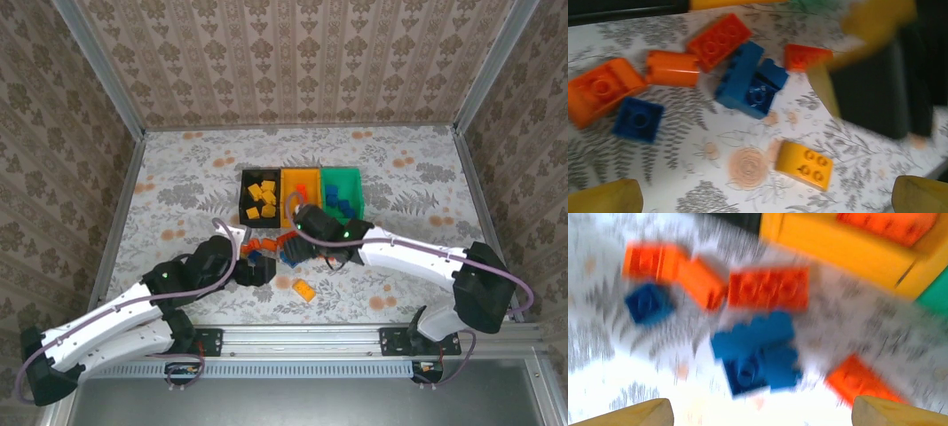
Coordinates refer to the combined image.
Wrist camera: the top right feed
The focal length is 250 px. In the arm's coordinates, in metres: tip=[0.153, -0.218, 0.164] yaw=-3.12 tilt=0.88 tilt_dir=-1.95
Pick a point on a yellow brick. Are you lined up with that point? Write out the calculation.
Yellow brick: at (805, 165)
Spot straight below the gripper: (694, 187)
Error right in the picture ~ 0.104 m
Error up in the picture ~ 0.020 m
Picture right, in the arm's axes = (cos(yaw), sin(yaw)) = (cos(-3.12), sin(-3.12)) = (-1.000, -0.022)
Picture up, in the arm's axes = (-sin(yaw), cos(yaw)) = (0.022, -1.000)
Move = error right * picture right + error up * picture up = 0.104 * (-1.000, -0.022) + 0.020 * (0.022, -1.000) = (-0.104, -0.022) m
Target = tip + move = (0.153, -0.218) + (-0.104, -0.022) = (0.049, -0.240) m
Length of the move = sqrt((-0.104)**2 + (-0.022)**2) = 0.106 m
Lined up (within 0.02 m)? 0.106 >= 0.02, so no
